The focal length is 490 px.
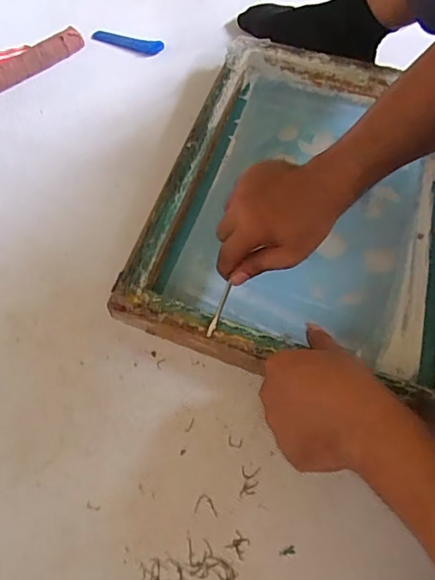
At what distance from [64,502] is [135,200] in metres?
0.351

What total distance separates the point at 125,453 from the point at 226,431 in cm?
9.4

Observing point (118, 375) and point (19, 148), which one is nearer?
point (118, 375)

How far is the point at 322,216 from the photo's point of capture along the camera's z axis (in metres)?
0.446

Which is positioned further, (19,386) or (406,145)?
(19,386)

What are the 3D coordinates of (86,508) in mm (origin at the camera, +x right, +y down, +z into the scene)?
(-115, 180, 444)

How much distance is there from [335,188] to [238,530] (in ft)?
0.989

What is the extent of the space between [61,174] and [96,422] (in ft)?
1.108

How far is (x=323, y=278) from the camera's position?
552mm

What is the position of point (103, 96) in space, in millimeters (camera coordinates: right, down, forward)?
(-177, -301, 697)

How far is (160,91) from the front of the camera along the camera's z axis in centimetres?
70.6

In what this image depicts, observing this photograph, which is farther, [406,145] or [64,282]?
[64,282]

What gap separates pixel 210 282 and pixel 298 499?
22.2 cm

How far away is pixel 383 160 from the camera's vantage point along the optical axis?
0.435m

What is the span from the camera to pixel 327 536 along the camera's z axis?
446 millimetres

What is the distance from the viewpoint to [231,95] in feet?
2.018

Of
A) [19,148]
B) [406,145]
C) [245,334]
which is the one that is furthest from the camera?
[19,148]

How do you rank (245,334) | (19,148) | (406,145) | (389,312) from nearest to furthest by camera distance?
(406,145) → (245,334) → (389,312) → (19,148)

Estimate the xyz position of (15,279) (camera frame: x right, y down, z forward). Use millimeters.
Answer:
(-235, -17, 548)

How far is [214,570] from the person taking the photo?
43.0 centimetres

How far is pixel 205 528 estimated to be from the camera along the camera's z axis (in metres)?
0.443

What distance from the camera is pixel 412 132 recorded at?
1.389 feet

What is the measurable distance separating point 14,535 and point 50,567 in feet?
0.132
